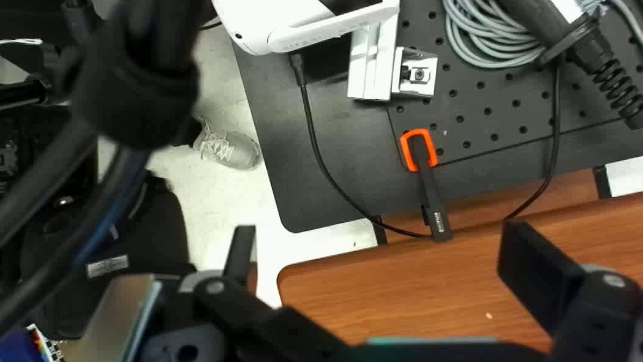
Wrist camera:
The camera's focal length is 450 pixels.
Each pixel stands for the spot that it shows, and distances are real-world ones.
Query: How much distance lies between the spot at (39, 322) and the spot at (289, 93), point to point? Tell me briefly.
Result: Approximately 88.3 cm.
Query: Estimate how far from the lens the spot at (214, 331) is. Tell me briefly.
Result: Looks like 10.3 cm.
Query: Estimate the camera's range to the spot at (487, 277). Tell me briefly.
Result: 41.6 cm.
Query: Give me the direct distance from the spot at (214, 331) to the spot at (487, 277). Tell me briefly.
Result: My estimate is 36.3 cm.
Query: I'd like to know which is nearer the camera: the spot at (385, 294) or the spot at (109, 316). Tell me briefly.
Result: Looks like the spot at (109, 316).
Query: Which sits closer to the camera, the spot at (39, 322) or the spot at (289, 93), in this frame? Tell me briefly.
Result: the spot at (289, 93)
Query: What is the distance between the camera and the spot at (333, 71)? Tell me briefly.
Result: About 46.7 cm.
